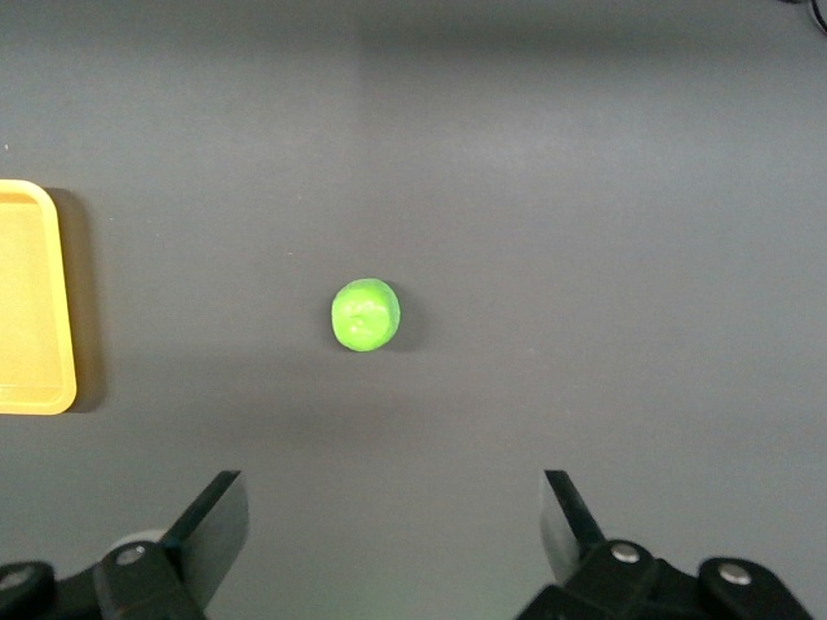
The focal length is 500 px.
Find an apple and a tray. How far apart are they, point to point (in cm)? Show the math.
Apple: at (366, 315), depth ≈ 49.7 cm
Tray: at (32, 305), depth ≈ 57.8 cm
Offset in the image plane ≈ 39.9 cm
Depth offset = 57.8 - 49.7 = 8.1 cm
Total distance = √(offset in the image plane² + depth offset²) = √(39.9² + 8.1²) = 40.7 cm
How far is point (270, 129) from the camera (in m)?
0.54
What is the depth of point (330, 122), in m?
0.53
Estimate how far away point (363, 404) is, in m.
0.59
